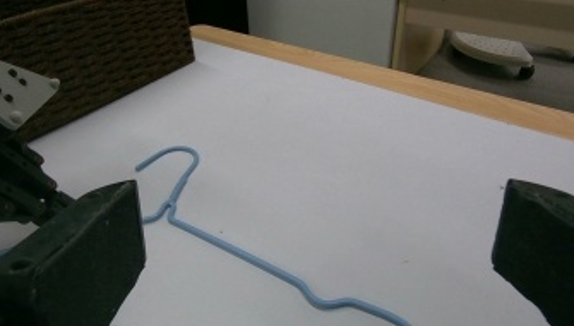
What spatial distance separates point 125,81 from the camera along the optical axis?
47.9 centimetres

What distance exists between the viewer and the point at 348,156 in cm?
36.0

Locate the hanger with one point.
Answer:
(247, 261)

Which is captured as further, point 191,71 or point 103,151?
point 191,71

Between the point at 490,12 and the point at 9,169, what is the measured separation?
1421 millimetres

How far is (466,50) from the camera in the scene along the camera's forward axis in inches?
67.26

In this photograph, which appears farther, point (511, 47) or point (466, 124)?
point (511, 47)

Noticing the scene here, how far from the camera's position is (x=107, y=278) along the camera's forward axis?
74 mm

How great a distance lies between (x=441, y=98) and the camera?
46.0 cm

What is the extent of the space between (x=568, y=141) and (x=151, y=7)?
491 mm

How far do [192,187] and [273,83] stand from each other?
210mm

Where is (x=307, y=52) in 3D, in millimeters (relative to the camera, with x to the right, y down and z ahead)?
(33, -179, 607)

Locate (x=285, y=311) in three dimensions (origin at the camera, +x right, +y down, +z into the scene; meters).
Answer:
(-0.001, 0.096, 0.239)

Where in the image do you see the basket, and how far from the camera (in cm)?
[91, 16], 42.1 cm

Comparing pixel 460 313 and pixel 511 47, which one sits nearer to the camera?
pixel 460 313

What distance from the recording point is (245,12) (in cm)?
161.9

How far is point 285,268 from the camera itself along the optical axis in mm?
265

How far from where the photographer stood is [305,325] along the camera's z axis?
23.1 cm

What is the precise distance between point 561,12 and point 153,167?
1322mm
